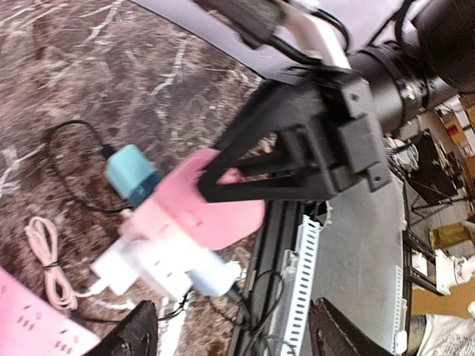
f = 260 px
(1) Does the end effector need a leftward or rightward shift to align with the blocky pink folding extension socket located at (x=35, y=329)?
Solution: left
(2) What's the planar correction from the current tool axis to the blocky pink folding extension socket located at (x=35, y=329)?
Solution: 182 millimetres left / 103 millimetres down
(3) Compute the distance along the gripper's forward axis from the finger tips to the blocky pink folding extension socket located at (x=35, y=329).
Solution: around 23 millimetres
